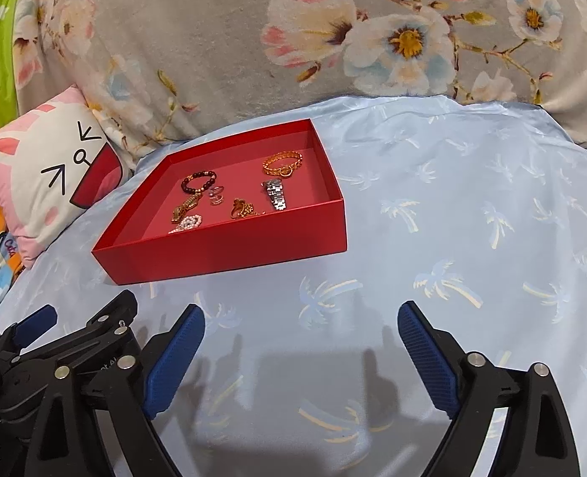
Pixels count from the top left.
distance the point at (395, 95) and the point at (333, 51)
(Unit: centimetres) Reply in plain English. The direct distance between the point at (395, 95) and the point at (333, 51) works out to 15.1 cm.
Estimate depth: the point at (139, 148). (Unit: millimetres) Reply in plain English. The depth of the point at (139, 148) is 547 mm.
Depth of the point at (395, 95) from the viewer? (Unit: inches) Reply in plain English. The camera is separated from the point at (395, 95) by 17.0 in.
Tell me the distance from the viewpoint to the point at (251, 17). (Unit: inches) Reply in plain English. The point at (251, 17) sits 13.0 in from the camera.
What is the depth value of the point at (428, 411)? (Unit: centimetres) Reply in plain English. The range from the camera to the point at (428, 411) is 10.2 cm.
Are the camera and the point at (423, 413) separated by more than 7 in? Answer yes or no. No.
